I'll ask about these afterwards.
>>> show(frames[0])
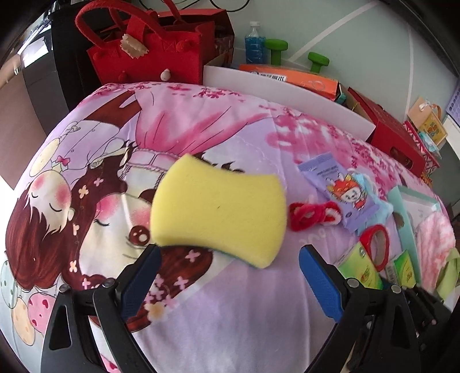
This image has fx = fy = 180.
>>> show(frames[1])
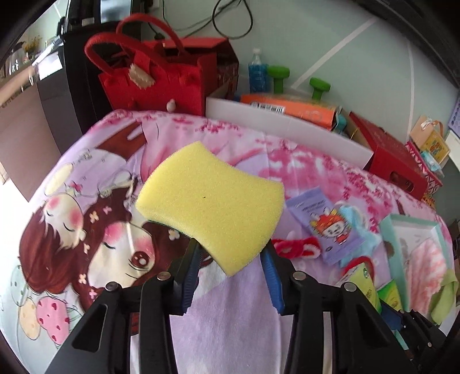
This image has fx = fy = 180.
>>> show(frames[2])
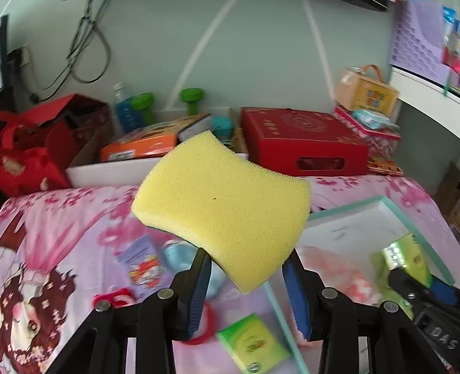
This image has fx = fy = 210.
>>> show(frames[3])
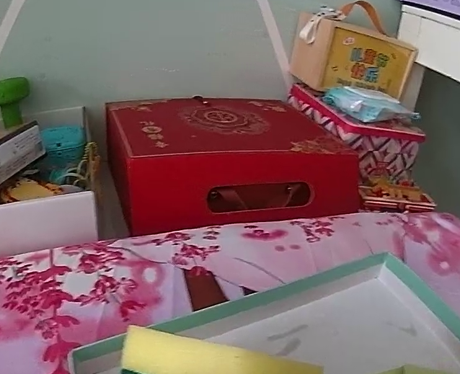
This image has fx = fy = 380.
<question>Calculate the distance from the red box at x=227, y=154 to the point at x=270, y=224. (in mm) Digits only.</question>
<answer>103</answer>
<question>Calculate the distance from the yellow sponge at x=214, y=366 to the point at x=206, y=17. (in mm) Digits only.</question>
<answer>610</answer>
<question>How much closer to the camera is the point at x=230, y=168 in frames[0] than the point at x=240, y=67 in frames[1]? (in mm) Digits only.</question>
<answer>321</answer>
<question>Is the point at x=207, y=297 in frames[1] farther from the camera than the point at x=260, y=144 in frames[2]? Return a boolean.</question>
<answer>false</answer>
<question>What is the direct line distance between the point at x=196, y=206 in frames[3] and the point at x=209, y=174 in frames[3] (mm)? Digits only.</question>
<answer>43</answer>
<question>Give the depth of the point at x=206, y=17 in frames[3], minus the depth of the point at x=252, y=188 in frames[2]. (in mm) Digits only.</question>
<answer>503</answer>
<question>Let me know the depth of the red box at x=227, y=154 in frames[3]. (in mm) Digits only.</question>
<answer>464</answer>
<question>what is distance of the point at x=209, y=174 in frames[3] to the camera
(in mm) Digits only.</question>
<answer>458</answer>
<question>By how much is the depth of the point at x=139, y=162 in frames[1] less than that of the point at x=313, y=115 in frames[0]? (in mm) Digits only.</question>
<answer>79</answer>
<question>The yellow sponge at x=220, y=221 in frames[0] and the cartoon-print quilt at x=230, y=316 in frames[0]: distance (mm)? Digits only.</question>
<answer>72</answer>
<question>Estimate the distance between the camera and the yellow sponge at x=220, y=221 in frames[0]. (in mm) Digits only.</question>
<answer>119</answer>
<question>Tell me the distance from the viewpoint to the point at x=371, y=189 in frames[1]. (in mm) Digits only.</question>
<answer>274</answer>
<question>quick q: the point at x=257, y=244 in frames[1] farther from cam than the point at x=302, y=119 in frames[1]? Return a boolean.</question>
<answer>false</answer>
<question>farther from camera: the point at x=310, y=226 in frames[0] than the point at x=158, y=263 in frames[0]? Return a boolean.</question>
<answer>true</answer>
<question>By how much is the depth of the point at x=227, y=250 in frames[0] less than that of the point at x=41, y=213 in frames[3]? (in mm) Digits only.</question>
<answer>224</answer>
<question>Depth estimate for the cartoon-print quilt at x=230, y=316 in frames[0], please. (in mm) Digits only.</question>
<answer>109</answer>
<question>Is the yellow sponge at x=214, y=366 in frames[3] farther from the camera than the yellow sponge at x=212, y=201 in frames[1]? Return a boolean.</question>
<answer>true</answer>
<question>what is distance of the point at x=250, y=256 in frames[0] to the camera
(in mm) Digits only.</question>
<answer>116</answer>
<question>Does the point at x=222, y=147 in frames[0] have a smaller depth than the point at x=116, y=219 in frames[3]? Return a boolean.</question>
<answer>true</answer>
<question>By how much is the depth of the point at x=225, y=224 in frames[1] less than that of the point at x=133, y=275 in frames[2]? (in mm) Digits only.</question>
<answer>122</answer>
